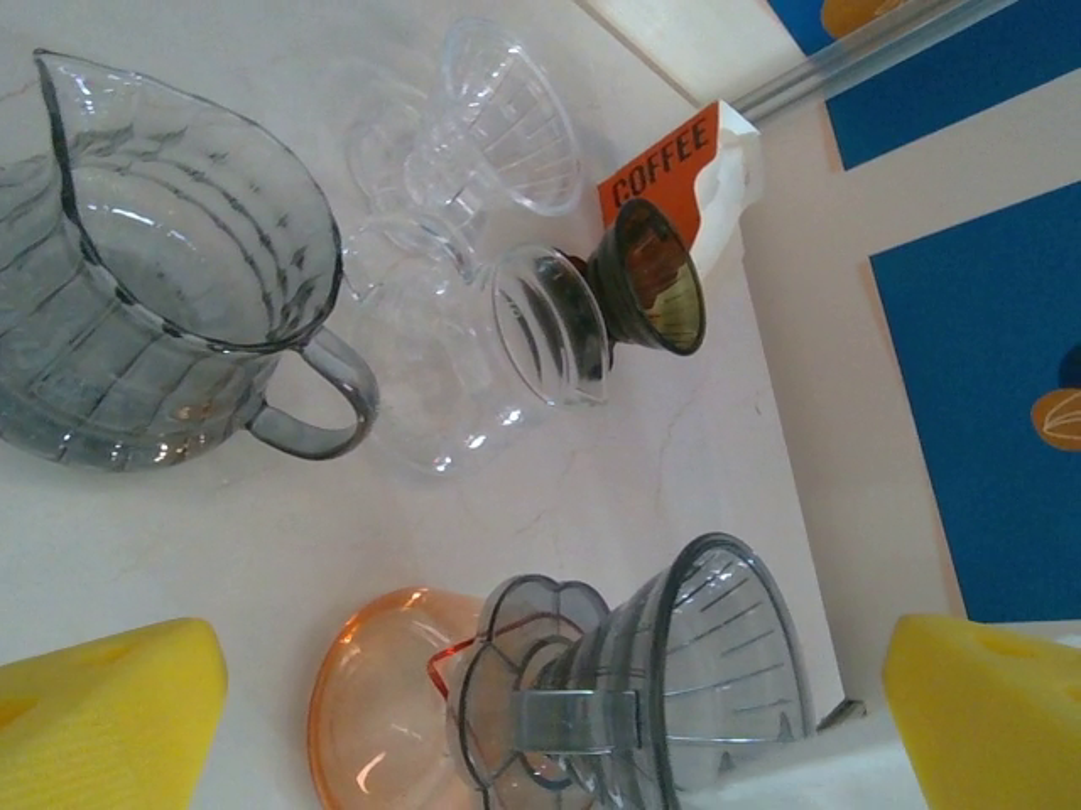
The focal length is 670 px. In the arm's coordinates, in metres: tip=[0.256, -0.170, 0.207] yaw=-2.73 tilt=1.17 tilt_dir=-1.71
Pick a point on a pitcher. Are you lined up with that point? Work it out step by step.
Pitcher: pixel (171, 245)
Where the gripper would land, going straight down: (78, 692)
Offset right in the picture ≈ -0.013 m, ignoring height (the point only appears right of the landing spot because of the viewpoint)
Offset up in the picture ≈ 0.164 m
Picture right, in the arm's axes = (cos(yaw), sin(yaw)) = (cos(-2.73), sin(-2.73)) = (-0.916, -0.400)
Picture up, in the arm's axes = (-sin(yaw), cos(yaw)) = (0.400, -0.916)
Move = offset right * picture right + offset up * picture up = -0.013 * (-0.916, -0.400) + 0.164 * (0.400, -0.916) = (0.078, -0.145) m
New position = tip + move = (0.256, -0.170) + (0.078, -0.145) = (0.334, -0.315) m
Length of the move = sqrt(0.078^2 + (-0.145)^2) = 0.165 m
Lined up (within 0.02 m)? 0.165 >= 0.02, so no
